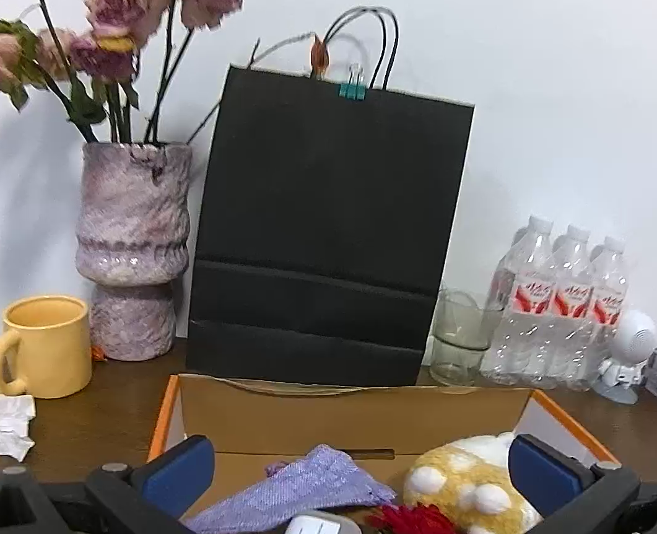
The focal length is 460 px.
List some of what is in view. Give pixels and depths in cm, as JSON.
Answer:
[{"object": "black paper bag", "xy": [327, 233], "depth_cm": 46.0}, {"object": "open cardboard box", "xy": [353, 406], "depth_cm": 36.6}, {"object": "purple cloth", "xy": [297, 493], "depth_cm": 30.4}, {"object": "yellow mug", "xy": [43, 347], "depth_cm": 36.8}, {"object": "red flower", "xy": [418, 533], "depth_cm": 23.8}]

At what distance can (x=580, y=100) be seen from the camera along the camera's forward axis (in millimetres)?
533

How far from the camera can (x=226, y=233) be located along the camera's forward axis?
17.89 inches

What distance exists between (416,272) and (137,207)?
0.950 feet

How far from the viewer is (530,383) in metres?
0.581

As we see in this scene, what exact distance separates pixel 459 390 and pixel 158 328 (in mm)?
331

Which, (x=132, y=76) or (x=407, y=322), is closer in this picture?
(x=132, y=76)

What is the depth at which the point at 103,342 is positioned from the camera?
478mm

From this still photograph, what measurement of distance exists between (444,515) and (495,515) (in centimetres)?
3.8

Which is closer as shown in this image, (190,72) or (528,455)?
(528,455)

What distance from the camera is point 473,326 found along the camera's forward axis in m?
0.548

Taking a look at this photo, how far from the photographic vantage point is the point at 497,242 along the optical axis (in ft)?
1.912

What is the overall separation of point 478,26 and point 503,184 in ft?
0.697

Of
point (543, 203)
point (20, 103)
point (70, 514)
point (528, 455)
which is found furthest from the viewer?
point (543, 203)

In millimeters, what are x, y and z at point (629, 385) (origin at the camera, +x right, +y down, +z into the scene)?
(455, 168, 576)

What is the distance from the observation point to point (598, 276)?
55.5cm

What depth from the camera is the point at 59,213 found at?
551 millimetres

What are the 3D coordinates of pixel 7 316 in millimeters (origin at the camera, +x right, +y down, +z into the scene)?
(-319, 38, 376)
